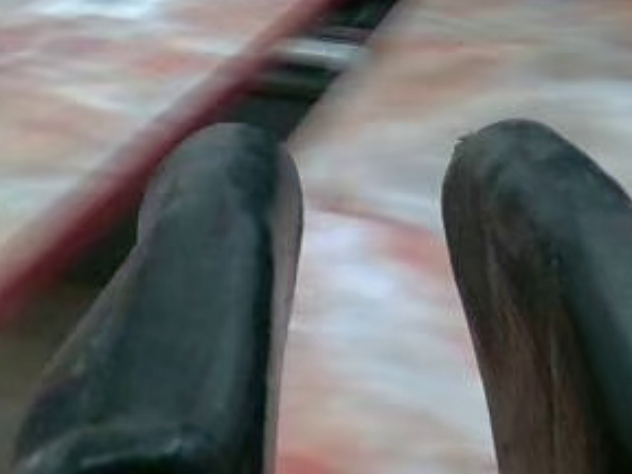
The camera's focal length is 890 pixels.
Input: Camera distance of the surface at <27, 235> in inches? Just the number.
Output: 16.4
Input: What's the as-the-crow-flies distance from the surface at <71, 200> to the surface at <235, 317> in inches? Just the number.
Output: 15.9
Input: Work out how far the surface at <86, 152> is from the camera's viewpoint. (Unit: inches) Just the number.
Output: 19.3
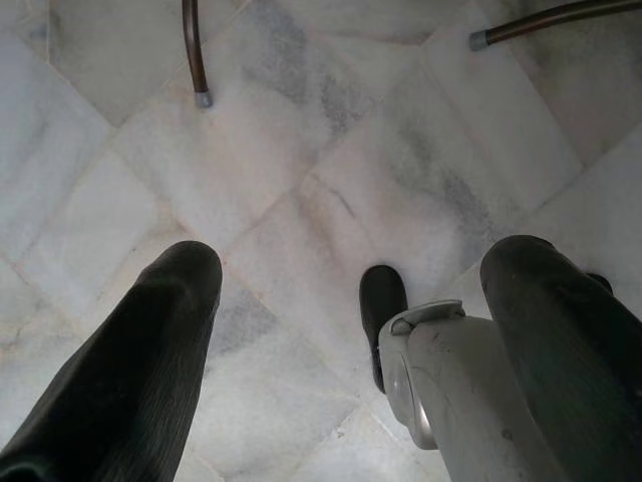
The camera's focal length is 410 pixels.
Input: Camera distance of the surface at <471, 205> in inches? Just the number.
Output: 23.4
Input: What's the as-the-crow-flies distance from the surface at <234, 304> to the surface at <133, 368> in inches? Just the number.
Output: 22.5
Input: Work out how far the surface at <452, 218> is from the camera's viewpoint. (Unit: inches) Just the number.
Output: 23.5
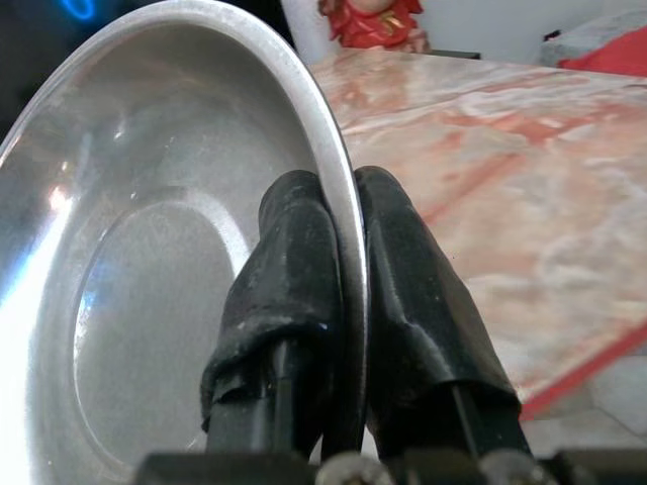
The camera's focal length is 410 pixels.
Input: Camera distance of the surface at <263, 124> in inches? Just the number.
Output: 4.7
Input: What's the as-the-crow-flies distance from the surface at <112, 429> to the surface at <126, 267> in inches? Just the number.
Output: 2.2
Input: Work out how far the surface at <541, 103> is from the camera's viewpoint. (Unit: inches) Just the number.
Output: 16.4
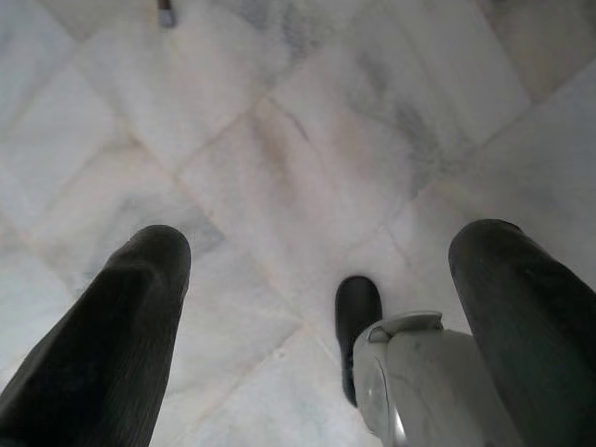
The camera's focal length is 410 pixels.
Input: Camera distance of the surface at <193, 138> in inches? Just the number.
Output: 24.4
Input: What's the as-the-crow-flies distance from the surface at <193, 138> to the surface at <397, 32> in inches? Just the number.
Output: 13.8
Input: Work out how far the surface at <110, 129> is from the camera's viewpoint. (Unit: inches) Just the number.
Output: 24.6
